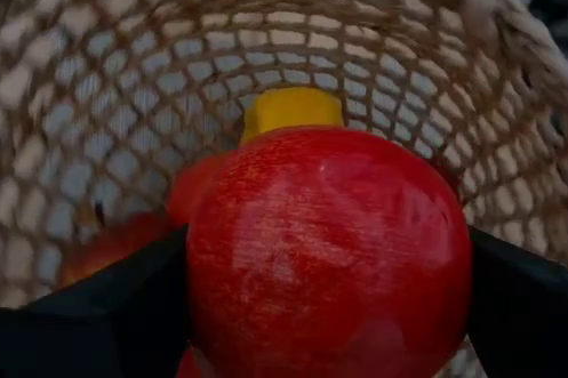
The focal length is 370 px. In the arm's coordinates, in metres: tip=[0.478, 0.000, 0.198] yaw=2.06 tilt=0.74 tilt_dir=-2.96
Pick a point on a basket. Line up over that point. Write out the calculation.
Basket: pixel (103, 65)
Spot straight below the gripper: (329, 240)
Offset right in the image ≈ -0.099 m
Offset up in the image ≈ 0.115 m
Image right, in the arm's axes = (cos(yaw), sin(yaw)) = (cos(2.06), sin(2.06)) = (-0.470, 0.883)
Image up, in the arm's axes = (-sin(yaw), cos(yaw)) = (-0.883, -0.470)
Move = offset right × image right + offset up × image up = -0.099 × (-0.470, 0.883) + 0.115 × (-0.883, -0.470) = (-0.055, -0.141) m
New position = tip + move = (0.478, 0.000) + (-0.055, -0.141) = (0.423, -0.141) m
Length of the move = √((-0.055)² + (-0.141)²) = 0.151 m
Lined up before moving (within 0.02 m)? 0.151 ≥ 0.02, so no
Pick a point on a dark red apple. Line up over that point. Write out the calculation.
Dark red apple: pixel (124, 236)
Spot straight below the gripper: (329, 240)
Offset right in the image ≈ -0.081 m
Offset up in the image ≈ 0.023 m
Image right, in the arm's axes = (cos(yaw), sin(yaw)) = (cos(2.06), sin(2.06)) = (-0.470, 0.883)
Image up, in the arm's axes = (-sin(yaw), cos(yaw)) = (-0.883, -0.470)
Move = offset right × image right + offset up × image up = -0.081 × (-0.470, 0.883) + 0.023 × (-0.883, -0.470) = (0.018, -0.082) m
New position = tip + move = (0.478, 0.000) + (0.018, -0.082) = (0.496, -0.082) m
Length of the move = √(0.018² + (-0.082)²) = 0.084 m
Lined up before moving (within 0.02 m)? 0.084 ≥ 0.02, so no
